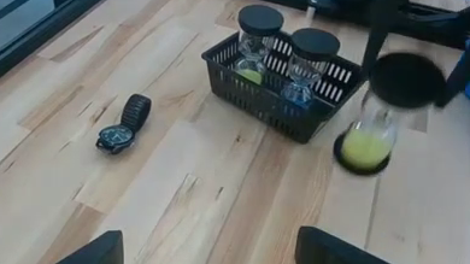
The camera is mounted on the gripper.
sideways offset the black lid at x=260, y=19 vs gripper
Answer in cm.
7 centimetres to the right
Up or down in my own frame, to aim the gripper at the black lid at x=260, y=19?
Up
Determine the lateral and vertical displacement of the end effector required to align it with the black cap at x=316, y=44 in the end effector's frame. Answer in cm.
12 centimetres to the right; 5 centimetres up
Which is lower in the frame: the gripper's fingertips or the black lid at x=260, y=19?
The gripper's fingertips
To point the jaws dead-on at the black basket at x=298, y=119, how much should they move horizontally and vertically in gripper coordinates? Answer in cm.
11 centimetres to the right; 3 centimetres down
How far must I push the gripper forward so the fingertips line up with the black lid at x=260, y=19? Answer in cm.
Approximately 33 centimetres
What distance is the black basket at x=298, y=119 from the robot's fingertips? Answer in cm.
Approximately 32 centimetres
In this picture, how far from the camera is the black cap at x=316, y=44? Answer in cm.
Approximately 37 centimetres
